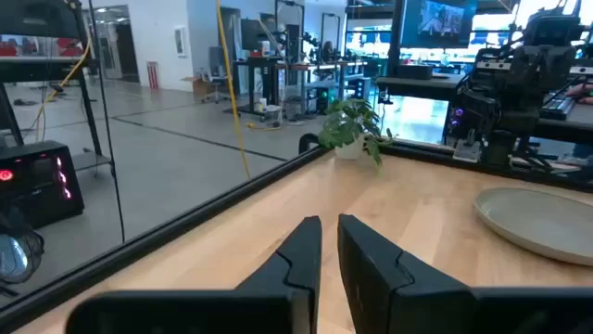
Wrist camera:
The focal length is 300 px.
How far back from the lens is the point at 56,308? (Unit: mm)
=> 283
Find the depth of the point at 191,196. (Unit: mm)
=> 2182
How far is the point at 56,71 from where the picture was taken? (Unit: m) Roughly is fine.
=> 2.33
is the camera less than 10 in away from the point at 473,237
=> no
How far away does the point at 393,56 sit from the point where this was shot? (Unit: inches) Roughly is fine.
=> 45
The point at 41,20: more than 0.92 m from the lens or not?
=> yes
